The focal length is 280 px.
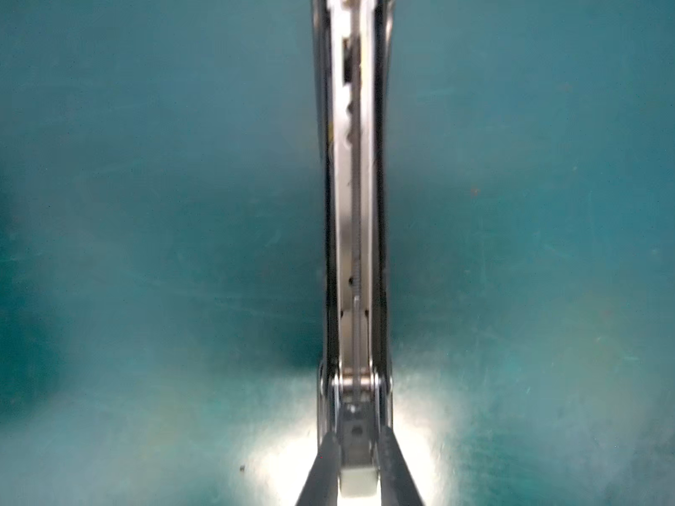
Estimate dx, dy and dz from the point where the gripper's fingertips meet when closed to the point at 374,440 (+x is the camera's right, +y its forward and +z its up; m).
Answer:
(0.006, -0.003, 0.000)

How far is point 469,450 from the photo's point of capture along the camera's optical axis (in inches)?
4.69

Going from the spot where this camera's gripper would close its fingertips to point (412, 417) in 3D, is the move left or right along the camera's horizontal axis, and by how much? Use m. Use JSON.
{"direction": "right", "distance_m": 0.028}

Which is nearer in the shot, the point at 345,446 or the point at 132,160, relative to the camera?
the point at 345,446

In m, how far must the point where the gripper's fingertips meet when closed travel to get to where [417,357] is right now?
0.044

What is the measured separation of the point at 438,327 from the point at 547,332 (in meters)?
0.049

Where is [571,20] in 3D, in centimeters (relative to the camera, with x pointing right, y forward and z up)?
(9.6, 11.5, 8.9)

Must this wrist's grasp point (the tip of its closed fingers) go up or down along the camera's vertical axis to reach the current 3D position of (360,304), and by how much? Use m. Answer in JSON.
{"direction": "up", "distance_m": 0.037}

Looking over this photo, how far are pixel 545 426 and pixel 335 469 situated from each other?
0.107m

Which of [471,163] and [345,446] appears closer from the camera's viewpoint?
[345,446]

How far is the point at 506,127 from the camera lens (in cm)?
11.7

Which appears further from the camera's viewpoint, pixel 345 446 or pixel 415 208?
pixel 415 208

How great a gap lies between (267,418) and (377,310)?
0.067 meters

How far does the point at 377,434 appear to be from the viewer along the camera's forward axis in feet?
0.291

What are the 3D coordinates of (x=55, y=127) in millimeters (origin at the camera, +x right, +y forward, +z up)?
(-115, 130, 48)

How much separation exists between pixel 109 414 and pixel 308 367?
91 millimetres

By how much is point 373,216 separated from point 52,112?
138 millimetres

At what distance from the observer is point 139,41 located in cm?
12.7

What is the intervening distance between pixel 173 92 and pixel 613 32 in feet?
0.598

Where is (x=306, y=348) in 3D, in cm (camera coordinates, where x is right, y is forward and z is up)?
(-1.3, 12.4, -4.0)

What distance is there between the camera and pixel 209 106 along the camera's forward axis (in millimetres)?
125

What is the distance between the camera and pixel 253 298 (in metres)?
0.125

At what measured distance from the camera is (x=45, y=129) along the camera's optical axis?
130 millimetres

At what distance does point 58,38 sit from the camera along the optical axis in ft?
0.424

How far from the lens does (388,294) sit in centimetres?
12.1
